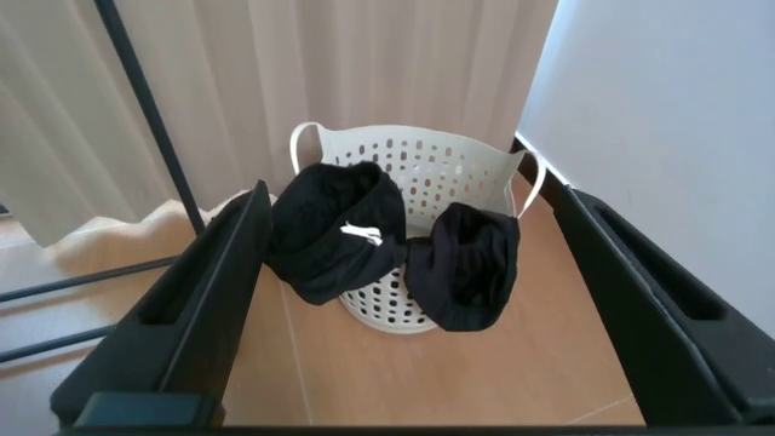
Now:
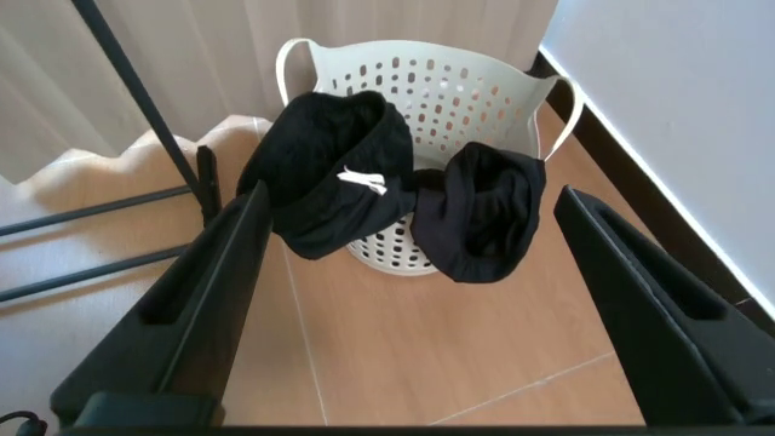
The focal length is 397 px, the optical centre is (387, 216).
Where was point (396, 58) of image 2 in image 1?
[390, 140]
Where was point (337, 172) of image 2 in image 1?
[339, 225]
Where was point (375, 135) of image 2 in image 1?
[372, 196]
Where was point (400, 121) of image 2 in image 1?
[393, 187]
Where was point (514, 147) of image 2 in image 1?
[492, 208]
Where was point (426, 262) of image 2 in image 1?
[420, 317]
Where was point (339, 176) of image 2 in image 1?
[341, 229]
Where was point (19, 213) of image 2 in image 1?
[41, 276]
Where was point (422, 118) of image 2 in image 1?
[413, 190]
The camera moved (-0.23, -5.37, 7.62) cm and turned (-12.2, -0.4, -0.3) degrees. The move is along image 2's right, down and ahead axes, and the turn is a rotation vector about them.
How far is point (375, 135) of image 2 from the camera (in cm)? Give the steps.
Same point in image 1: (372, 196)
Lens distortion: small
Without the rotation = (372, 196) rotated by (12.2, 0.4, 0.3) degrees = (375, 109)
Disparity in y = 109 - 135 = -26 px
Pixels from centre = 109 - 216 = -107 px
Depth = (focal length * move down - pixels from centre * move ahead) / disparity = (397 * (-5.37) - (-107) * 7.62) / (-26) = (-2131.89 - (-815.34)) / (-26) = -1316.55 / (-26) = 50.6 cm
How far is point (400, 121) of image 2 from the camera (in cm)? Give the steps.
Same point in image 1: (393, 187)
Lens distortion: small
Without the rotation = (393, 187) rotated by (12.2, 0.4, 0.3) degrees = (396, 99)
Disparity in y = 99 - 121 = -22 px
Pixels from centre = 99 - 216 = -117 px
Depth = (focal length * move down - pixels from centre * move ahead) / disparity = (397 * (-5.37) - (-117) * 7.62) / (-22) = (-2131.89 - (-891.54)) / (-22) = -1240.35 / (-22) = 56.4 cm
